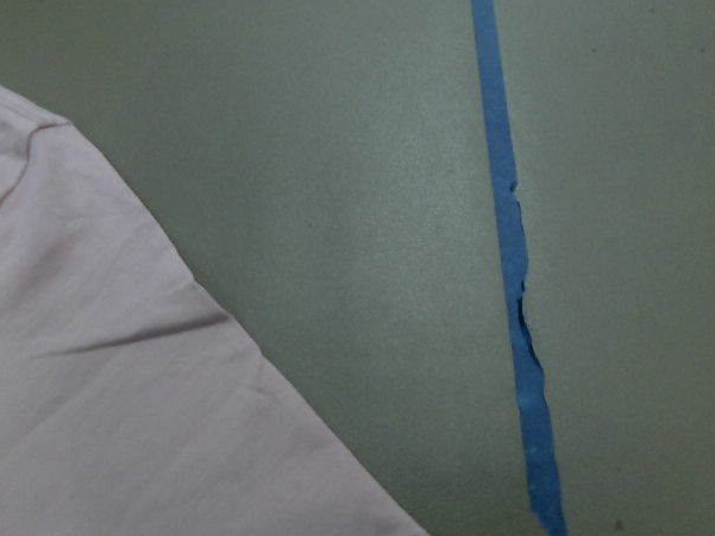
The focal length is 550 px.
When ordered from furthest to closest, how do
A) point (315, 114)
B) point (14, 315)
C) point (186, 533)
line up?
point (315, 114)
point (14, 315)
point (186, 533)

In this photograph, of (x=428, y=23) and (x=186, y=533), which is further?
(x=428, y=23)

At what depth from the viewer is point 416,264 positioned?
0.665ft

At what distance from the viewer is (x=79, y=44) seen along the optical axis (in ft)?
0.796

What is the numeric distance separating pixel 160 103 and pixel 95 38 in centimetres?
4.9

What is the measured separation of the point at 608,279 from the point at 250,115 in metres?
0.154

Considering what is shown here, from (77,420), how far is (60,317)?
0.124 feet

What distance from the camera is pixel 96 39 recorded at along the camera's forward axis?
24.4 centimetres

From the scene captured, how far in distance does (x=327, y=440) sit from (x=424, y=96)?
0.143 m

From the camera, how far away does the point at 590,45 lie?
241mm

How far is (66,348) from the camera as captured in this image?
191 millimetres

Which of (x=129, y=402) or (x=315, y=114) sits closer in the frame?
(x=129, y=402)

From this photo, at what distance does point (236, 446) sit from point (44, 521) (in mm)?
63

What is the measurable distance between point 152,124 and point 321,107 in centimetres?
7.0

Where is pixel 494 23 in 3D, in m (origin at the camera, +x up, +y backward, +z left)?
(0.109, -0.246, -0.061)

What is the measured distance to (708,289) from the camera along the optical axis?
0.198m

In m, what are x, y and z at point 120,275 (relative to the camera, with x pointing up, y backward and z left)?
(-0.003, -0.201, 0.087)

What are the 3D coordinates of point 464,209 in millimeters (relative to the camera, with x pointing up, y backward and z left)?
(22, -211, -41)

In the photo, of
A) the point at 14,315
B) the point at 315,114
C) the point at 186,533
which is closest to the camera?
the point at 186,533

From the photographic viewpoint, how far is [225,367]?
0.618 feet

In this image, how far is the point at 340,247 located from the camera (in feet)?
0.673

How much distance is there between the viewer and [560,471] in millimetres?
176
